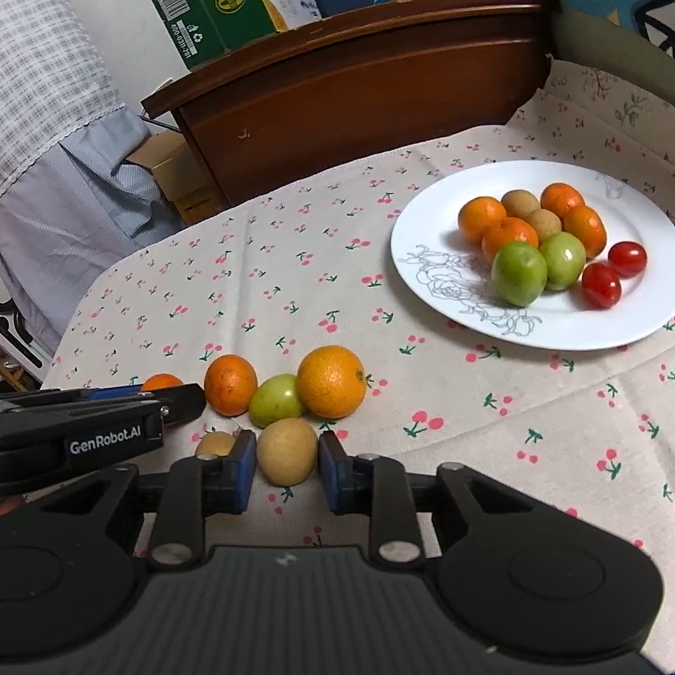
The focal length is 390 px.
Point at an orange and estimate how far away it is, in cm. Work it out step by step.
Position in the image: (332, 385)
Opposite edges: (323, 346), (337, 418)
Span in pixels = √((337 - 323)² + (418 - 346)²) = 73 px
Real span ≈ 3.3 cm
Distance = focal length · real span / span in pixels = 390 · 3.3 / 73 = 17.6 cm
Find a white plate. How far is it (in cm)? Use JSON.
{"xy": [447, 270], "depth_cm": 20.7}
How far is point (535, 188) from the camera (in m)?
0.232
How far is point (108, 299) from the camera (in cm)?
38.6
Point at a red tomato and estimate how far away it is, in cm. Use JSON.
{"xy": [600, 282], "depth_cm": 14.2}
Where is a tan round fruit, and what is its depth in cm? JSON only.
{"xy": [285, 450], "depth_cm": 14.6}
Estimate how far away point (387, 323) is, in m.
0.213
